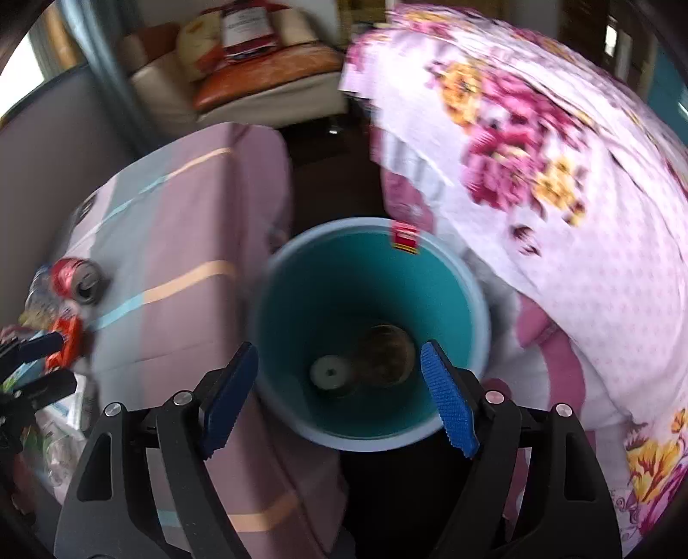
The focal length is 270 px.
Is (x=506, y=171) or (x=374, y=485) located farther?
(x=374, y=485)

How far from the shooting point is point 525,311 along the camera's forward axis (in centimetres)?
22.2

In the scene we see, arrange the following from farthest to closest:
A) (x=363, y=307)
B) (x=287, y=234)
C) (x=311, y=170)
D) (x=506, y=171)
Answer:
(x=311, y=170), (x=287, y=234), (x=363, y=307), (x=506, y=171)

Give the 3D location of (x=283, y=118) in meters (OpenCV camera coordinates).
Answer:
(-0.240, -0.677, 0.962)

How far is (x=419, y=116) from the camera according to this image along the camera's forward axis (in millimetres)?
341

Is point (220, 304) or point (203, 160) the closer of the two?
point (220, 304)

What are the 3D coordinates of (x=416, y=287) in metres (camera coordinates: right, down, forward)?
(0.097, 0.012, 0.325)

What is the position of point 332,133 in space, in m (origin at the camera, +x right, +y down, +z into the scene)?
(-0.039, -0.710, 1.170)

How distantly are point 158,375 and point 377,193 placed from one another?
921 millimetres

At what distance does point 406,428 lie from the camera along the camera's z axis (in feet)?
0.65

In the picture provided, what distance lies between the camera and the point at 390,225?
28.0 centimetres

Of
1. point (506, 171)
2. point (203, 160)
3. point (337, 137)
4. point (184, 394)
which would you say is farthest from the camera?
point (337, 137)

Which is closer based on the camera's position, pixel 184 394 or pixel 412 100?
pixel 184 394

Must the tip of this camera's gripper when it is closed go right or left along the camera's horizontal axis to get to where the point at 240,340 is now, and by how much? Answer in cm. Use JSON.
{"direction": "left", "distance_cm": 8.2}

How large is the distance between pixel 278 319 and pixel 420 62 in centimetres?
43.7

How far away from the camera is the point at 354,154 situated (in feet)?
3.55

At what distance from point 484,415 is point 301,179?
3.593ft

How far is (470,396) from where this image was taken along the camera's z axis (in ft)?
0.23

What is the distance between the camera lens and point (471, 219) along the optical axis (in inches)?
11.54

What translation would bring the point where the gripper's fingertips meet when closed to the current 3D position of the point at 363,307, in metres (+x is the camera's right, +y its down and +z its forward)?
(0.036, 0.009, 0.281)

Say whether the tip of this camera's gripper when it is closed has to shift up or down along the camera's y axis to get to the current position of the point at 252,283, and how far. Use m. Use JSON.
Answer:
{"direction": "up", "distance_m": 0.030}

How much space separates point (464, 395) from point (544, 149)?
24.5cm

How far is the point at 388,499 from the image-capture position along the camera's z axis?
1.015 feet

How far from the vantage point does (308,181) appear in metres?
1.03

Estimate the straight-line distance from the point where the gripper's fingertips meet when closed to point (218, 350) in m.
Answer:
0.11

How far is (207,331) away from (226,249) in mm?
84

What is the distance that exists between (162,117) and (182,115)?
0.09m
